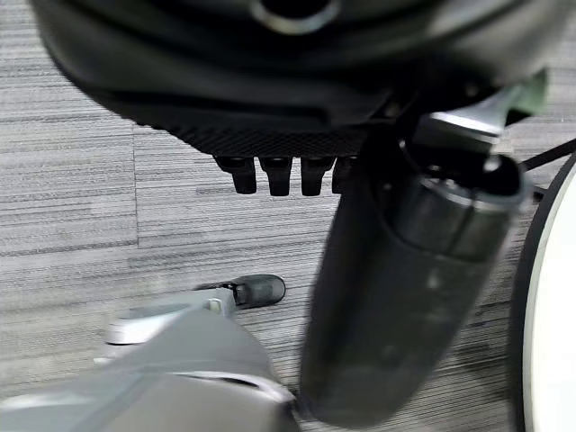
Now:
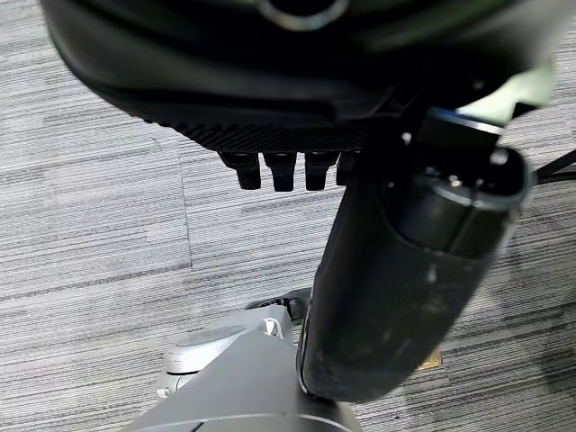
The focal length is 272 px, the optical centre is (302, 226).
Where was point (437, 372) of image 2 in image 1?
hidden
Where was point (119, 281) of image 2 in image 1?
[57, 252]
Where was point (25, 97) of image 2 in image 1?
out of view
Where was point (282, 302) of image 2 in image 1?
[229, 287]
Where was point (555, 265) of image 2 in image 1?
hidden
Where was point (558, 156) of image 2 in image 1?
hidden
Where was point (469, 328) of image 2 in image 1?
hidden
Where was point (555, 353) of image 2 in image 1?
[471, 347]
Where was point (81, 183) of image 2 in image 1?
[20, 144]
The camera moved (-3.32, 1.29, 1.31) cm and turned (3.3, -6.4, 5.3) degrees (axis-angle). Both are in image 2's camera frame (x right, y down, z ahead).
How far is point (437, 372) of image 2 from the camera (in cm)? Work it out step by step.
Same point in image 1: hidden, so can't triangulate
Depth ≈ 55.3 cm
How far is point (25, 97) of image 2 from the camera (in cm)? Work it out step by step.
Same point in image 1: out of view, so can't triangulate
Depth ≈ 67.6 cm
